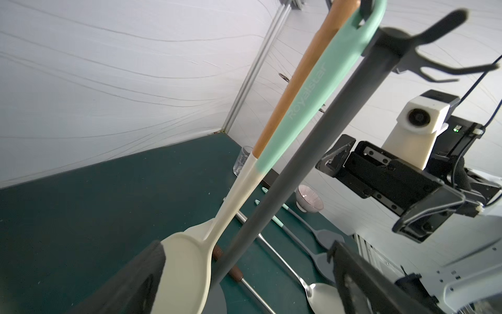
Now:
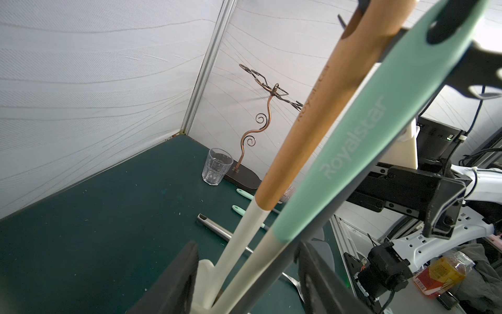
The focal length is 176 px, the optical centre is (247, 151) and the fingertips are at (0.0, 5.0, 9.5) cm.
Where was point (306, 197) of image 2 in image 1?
[281, 133]
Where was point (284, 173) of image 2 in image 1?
[272, 128]
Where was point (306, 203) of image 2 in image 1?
[278, 139]
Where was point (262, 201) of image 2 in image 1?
[255, 150]
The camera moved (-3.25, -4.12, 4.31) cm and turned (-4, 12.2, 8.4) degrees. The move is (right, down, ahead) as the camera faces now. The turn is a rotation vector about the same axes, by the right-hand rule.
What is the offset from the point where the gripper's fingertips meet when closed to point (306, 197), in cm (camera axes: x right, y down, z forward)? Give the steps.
Match in image 1: (281, 133)
Lens distortion: small
Without the rotation = (281, 133) rotated by (4, -12.2, -8.4) degrees = (240, 119)
Shift in y = 119 - 197 = -78 px
Pixels from centre = 119 - 151 = -32 px
Depth = (focal length × move down - pixels from centre × move ahead) / shift = (176 × (-4.12) - (-32) × 4.31) / (-78) = (-725.12 - (-137.92)) / (-78) = -587.2 / (-78) = 7.5 cm
Right of the camera = (x - centre x) × depth / focal length = (306 - 247) × 7.5 / 176 = 2.5 cm
Down from the camera = (y - centre y) × depth / focal length = (197 - 151) × 7.5 / 176 = 2.0 cm
Offset = (right, down, depth) - fingertips = (2.5, 2.0, 7.5) - (0.0, 5.0, 9.5) = (2.5, -3.0, -2.0) cm
Between the fingers? no
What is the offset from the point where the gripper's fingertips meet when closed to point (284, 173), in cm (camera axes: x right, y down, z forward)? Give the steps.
Match in image 1: (272, 128)
Lens distortion: small
Without the rotation = (272, 128) rotated by (4, -12.2, -8.4) degrees = (230, 115)
Shift in y = 115 - 173 = -58 px
Pixels from centre = 115 - 151 = -36 px
Depth = (focal length × move down - pixels from centre × move ahead) / shift = (176 × (-4.12) - (-36) × 4.31) / (-58) = (-725.12 - (-155.16)) / (-58) = -569.96 / (-58) = 9.8 cm
Right of the camera = (x - centre x) × depth / focal length = (284 - 247) × 9.8 / 176 = 2.1 cm
Down from the camera = (y - centre y) × depth / focal length = (173 - 151) × 9.8 / 176 = 1.2 cm
Offset = (right, down, depth) - fingertips = (2.1, 1.2, 9.8) - (0.0, 5.0, 9.5) = (2.1, -3.8, 0.3) cm
Between the fingers? no
